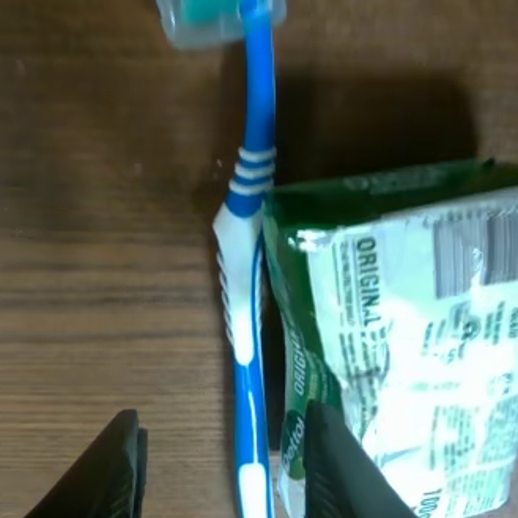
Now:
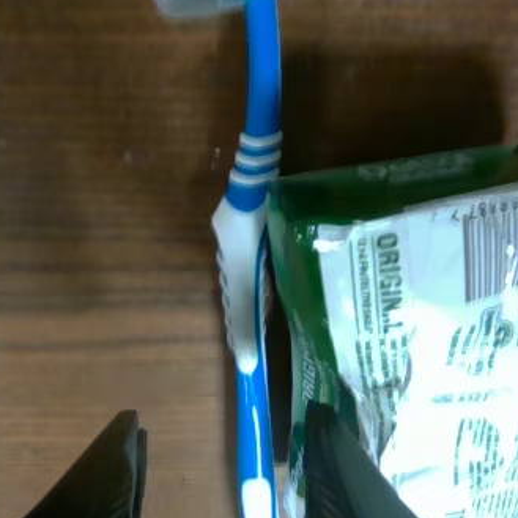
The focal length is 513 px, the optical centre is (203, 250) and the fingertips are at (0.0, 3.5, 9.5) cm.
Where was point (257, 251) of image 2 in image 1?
[254, 253]
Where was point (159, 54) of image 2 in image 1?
[168, 77]
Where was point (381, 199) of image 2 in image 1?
[362, 207]
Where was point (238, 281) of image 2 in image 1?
[237, 280]
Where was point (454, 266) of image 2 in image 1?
[425, 267]
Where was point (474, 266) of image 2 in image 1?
[444, 267]
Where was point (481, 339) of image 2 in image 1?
[451, 332]
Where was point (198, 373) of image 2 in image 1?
[200, 365]
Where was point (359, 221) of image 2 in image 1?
[342, 226]
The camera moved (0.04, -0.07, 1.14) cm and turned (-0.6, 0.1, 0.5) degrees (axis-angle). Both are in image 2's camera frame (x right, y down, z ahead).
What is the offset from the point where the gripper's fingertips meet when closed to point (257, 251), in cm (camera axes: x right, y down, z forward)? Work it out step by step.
Same point in image 1: (254, 253)
Lens distortion: small
Without the rotation = (254, 253) rotated by (0.6, -0.1, -0.5) degrees = (253, 247)
Disparity in x = 253 − 257 = -4 px, too small to triangulate
Estimated depth ≈ 10.0 cm
Right of the camera = (x − centre x) × depth / focal length = (257 − 203) × 10.0 / 513 = 1.1 cm
Down from the camera = (y − centre y) × depth / focal length = (251 − 250) × 10.0 / 513 = 0.0 cm
From the fingertips = (right, down, depth) − fingertips = (1.1, 0.0, 10.0) − (0.0, 3.5, 9.5) = (1.1, -3.5, 0.5) cm
Would the fingertips close on that exact spot? no
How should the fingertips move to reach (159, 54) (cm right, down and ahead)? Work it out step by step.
Same point in image 1: (168, 77)
Lens distortion: small
Without the rotation = (168, 77) rotated by (0.6, -0.1, -0.5) degrees = (165, 71)
Disparity in y = 71 − 54 = 17 px
Pixels from centre = 71 − 250 = -179 px
Depth = (focal length × move down − pixels from centre × move ahead) / disparity = (513 × (-0.07) − (-179) × 1.14) / 17 = (-35.91 − (-204.06)) / 17 = 168.15 / 17 = 9.9 cm
Right of the camera = (x − centre x) × depth / focal length = (159 − 203) × 9.9 / 513 = -0.8 cm
Down from the camera = (y − centre y) × depth / focal length = (54 − 250) × 9.9 / 513 = -3.8 cm
From the fingertips = (right, down, depth) − fingertips = (-0.8, -3.8, 9.9) − (0.0, 3.5, 9.5) = (-0.8, -7.3, 0.4) cm
Would the fingertips close on that exact spot? no
